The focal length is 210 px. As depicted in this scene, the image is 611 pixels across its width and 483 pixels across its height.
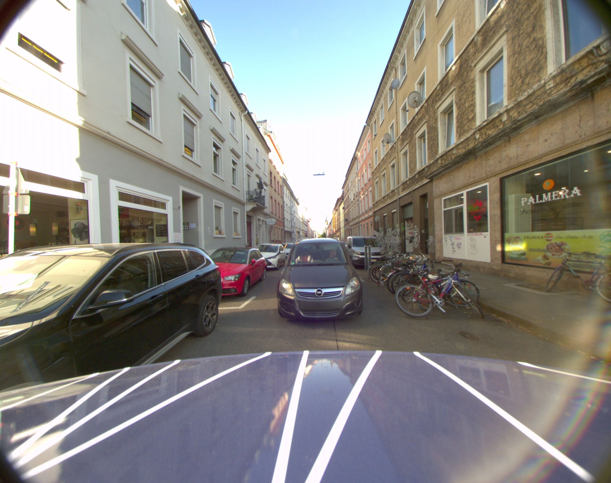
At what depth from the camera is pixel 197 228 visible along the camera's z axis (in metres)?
10.8

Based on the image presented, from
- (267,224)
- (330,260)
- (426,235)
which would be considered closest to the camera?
(330,260)

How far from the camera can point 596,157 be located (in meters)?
4.56

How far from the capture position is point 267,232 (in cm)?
2409

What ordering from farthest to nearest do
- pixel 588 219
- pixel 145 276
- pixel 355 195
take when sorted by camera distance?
1. pixel 355 195
2. pixel 588 219
3. pixel 145 276

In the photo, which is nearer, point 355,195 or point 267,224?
point 267,224

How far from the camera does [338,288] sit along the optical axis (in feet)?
13.0

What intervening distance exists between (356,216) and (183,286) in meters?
33.2

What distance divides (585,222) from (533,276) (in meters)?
5.86

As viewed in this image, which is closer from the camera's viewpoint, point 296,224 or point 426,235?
point 426,235

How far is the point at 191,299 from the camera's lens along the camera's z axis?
325cm

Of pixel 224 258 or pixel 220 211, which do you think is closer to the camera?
pixel 224 258

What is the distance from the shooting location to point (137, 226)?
880 cm

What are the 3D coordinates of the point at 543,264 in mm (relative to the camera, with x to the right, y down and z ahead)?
(6240, 546, 5643)

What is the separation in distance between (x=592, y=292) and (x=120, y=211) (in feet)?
38.5

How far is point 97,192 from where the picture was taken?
5809 millimetres

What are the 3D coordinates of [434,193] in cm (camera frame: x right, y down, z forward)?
(644, -256, 1080)

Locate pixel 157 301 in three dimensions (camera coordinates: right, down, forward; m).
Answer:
(-1.85, 0.71, 2.66)

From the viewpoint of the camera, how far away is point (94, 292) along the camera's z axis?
2004 millimetres

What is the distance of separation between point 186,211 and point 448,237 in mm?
12671

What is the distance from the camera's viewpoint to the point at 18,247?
7346 mm

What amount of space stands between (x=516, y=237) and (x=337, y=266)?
573cm

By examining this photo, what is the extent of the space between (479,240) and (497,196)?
1680mm
